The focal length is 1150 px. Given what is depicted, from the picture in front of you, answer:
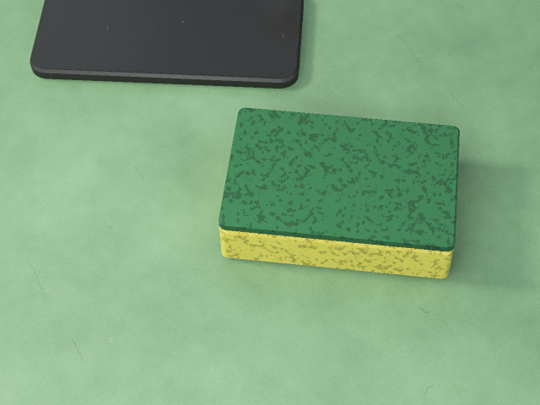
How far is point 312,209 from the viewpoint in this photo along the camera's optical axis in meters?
0.558

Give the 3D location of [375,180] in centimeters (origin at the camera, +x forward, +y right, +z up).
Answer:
(56.8, 5.2, 1.1)

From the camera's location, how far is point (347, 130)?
586mm

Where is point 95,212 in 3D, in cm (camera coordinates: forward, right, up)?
(59.9, -9.1, -0.5)

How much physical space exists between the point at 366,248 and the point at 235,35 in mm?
169

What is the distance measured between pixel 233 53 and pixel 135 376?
202mm

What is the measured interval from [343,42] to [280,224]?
15.5 cm

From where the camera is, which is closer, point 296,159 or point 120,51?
point 296,159

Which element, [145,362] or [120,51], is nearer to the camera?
[145,362]

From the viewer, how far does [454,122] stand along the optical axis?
24.76 inches

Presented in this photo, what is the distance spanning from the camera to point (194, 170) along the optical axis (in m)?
0.613

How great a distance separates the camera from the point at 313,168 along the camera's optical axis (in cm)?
57.3

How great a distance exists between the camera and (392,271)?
1.869ft

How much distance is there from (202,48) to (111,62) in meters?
0.052

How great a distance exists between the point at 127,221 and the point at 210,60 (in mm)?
111

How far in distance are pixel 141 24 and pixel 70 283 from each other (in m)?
0.171

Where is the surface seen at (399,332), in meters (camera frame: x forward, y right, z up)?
(0.555, 0.063, -0.063)

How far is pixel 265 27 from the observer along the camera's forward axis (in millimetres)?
661

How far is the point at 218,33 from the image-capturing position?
2.161ft

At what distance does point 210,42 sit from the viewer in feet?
2.147

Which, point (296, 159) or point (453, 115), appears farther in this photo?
point (453, 115)
